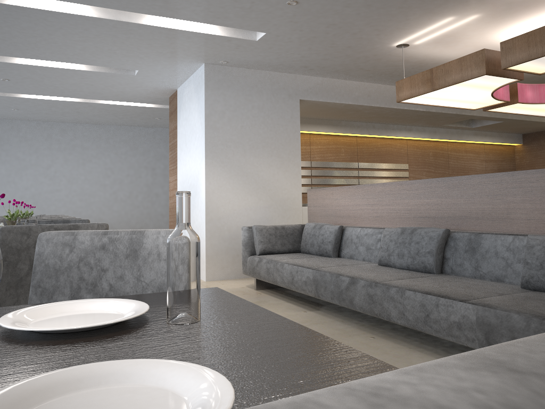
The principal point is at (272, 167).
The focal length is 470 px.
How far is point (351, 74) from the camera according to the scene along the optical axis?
19.9 feet

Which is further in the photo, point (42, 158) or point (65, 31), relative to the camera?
point (42, 158)

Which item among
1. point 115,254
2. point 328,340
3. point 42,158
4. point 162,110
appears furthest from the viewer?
point 42,158

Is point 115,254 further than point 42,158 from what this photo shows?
No

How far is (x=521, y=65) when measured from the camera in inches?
149

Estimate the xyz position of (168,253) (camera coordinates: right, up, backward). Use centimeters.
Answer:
(-16, -13, -72)

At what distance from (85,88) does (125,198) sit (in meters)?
3.31

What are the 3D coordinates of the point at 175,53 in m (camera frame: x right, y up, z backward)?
(-1.06, 1.24, -5.12)

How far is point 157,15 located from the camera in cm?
412

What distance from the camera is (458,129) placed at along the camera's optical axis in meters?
8.65

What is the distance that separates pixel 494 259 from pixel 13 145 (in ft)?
27.6

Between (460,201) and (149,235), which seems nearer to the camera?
(149,235)

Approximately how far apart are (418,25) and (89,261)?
4134 mm

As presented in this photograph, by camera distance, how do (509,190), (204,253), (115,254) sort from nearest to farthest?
(115,254) < (509,190) < (204,253)

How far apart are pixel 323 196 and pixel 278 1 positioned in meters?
2.08

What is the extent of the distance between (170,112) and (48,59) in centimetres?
207

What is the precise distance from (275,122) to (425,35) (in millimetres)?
2007

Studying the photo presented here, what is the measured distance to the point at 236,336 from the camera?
63 centimetres

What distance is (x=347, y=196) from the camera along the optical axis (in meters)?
4.60

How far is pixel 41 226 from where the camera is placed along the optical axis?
1712 millimetres

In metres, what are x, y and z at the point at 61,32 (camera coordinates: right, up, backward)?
(-2.00, 1.28, -4.46)

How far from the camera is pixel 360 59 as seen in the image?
545cm

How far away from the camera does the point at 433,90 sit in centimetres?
451
